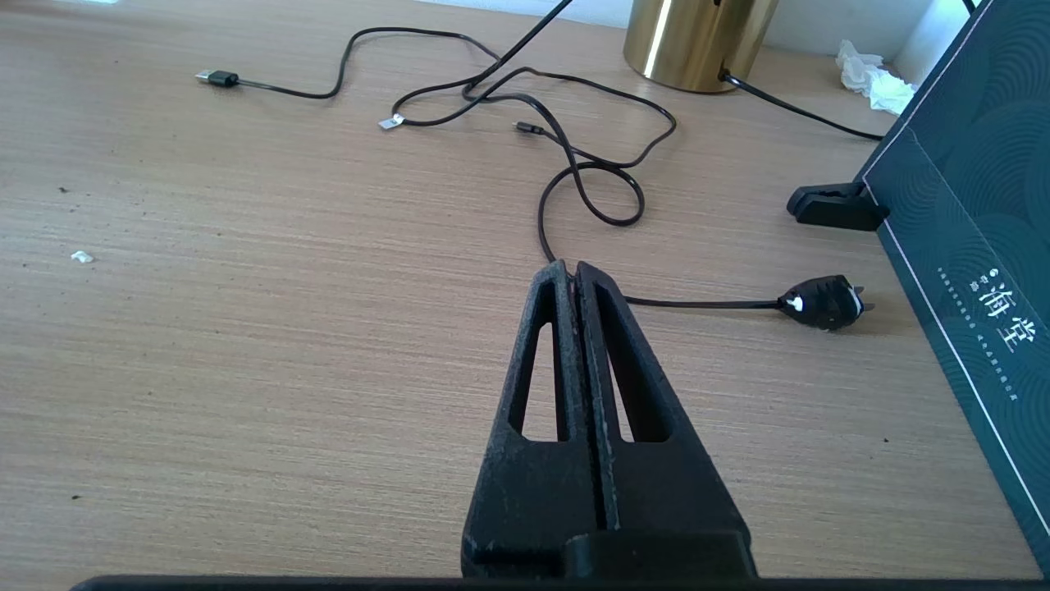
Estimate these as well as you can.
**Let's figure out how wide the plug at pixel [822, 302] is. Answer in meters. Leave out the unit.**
0.041

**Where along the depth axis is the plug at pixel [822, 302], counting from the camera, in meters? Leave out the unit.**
0.299

